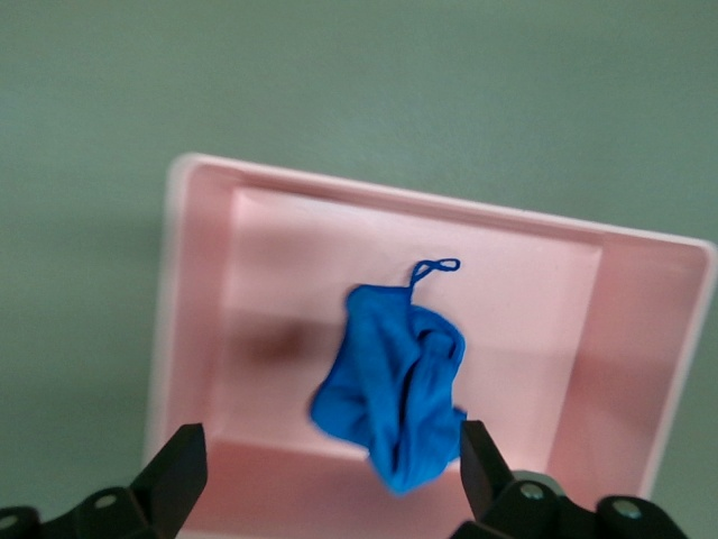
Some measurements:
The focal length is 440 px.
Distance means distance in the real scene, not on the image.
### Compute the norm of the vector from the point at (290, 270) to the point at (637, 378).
about 10.5 inches

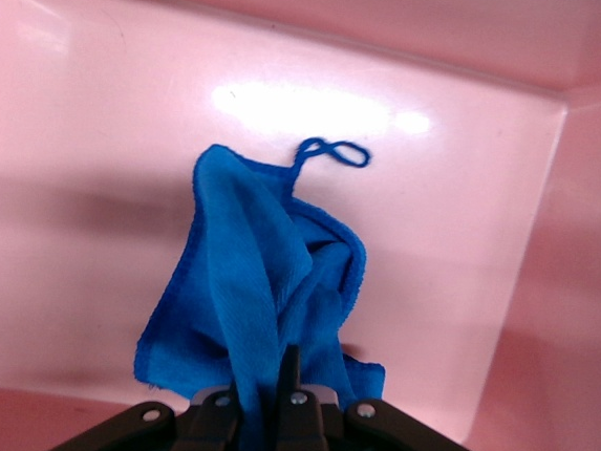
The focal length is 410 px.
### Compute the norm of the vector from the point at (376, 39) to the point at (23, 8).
about 6.5 inches

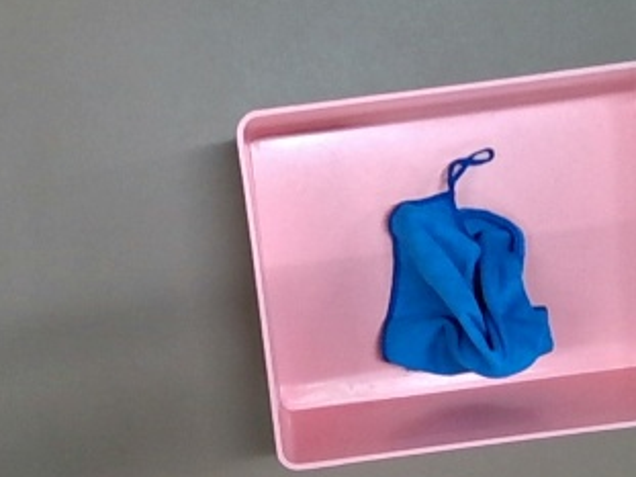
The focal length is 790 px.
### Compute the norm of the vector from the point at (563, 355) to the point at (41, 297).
about 16.4 inches

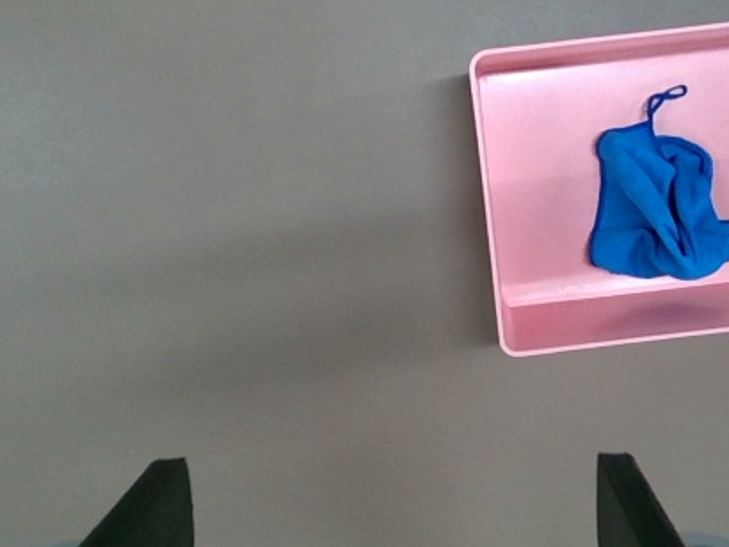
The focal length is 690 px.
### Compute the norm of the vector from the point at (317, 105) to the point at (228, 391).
about 11.3 inches

